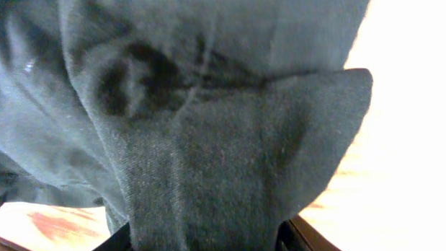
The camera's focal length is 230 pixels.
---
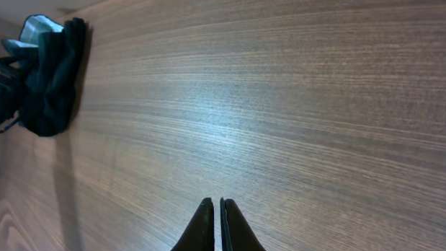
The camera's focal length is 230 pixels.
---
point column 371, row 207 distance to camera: 0.19 meters
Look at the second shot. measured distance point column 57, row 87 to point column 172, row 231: 0.40 meters
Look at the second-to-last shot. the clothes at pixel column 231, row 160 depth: 0.08 meters
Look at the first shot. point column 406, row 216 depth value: 0.09 meters
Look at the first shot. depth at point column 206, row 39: 0.10 meters
